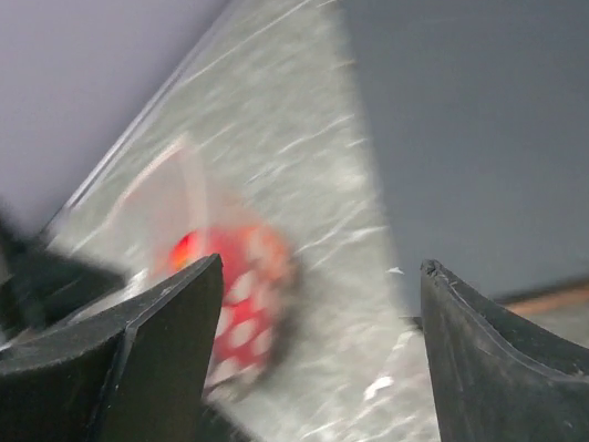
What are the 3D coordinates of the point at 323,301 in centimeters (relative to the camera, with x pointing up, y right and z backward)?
(-9.7, 3.6, -58.2)

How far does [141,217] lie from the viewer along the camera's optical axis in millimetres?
460

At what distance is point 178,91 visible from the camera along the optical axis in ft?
2.546

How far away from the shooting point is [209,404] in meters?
0.576

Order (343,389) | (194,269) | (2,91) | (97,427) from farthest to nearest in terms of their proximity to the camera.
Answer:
(2,91) > (343,389) > (194,269) > (97,427)

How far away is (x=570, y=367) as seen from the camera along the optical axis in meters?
0.065

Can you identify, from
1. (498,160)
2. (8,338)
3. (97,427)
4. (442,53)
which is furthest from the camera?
(8,338)

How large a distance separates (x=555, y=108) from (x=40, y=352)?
28.2 centimetres

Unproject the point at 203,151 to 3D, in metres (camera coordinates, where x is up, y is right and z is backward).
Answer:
(0.103, -0.133, -0.717)

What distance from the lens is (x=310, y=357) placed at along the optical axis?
0.562 metres

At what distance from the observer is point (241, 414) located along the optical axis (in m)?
0.562

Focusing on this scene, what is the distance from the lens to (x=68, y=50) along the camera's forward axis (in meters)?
0.682

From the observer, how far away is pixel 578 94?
263 millimetres

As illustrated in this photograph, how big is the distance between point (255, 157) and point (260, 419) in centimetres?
34.1

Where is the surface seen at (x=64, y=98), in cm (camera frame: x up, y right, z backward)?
(17.7, -32.9, -71.3)

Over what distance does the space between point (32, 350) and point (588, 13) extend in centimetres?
33.2

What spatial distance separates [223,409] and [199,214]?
0.801 feet

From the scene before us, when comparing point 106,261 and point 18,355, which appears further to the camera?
point 106,261

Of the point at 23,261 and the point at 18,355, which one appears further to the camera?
the point at 23,261

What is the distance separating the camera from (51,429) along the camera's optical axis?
0.065 m

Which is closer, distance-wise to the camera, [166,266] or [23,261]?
[23,261]

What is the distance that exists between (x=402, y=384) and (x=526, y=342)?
1.561 ft

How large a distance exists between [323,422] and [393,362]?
10.0cm
